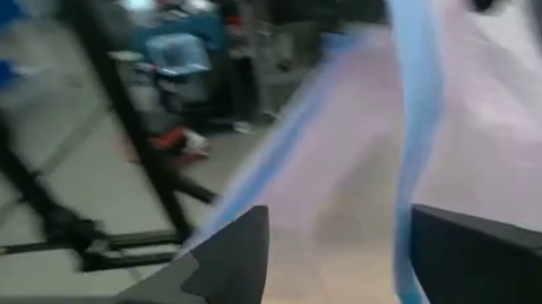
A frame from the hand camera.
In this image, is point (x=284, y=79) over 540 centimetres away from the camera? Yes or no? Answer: no
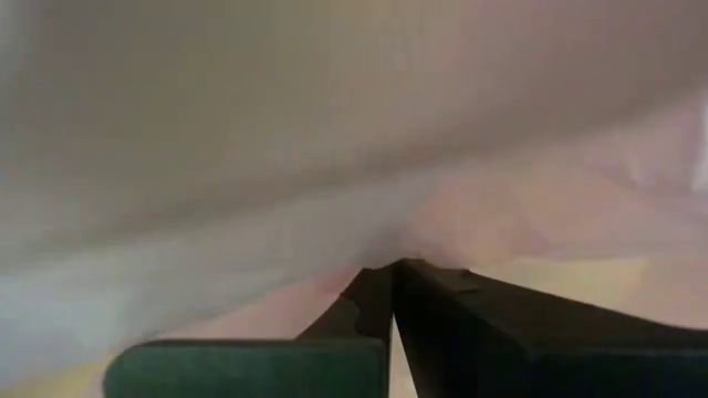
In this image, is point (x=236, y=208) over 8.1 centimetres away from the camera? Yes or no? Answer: yes
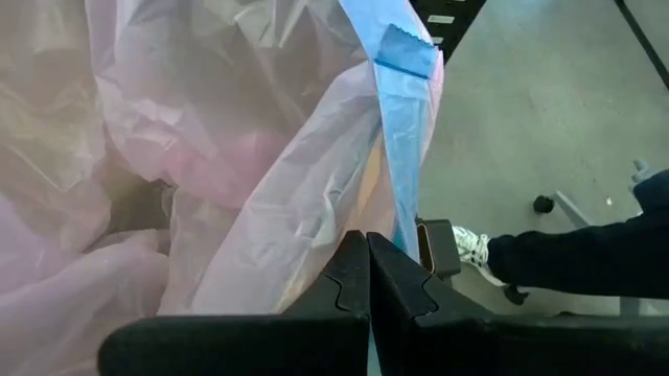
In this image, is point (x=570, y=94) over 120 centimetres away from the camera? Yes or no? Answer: yes
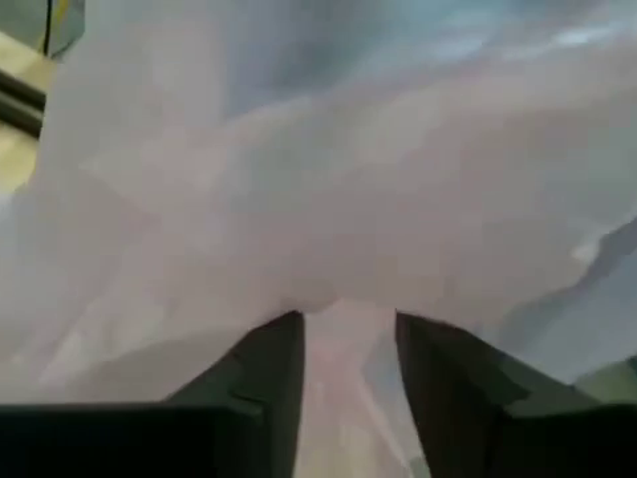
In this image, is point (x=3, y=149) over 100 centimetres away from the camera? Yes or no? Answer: no
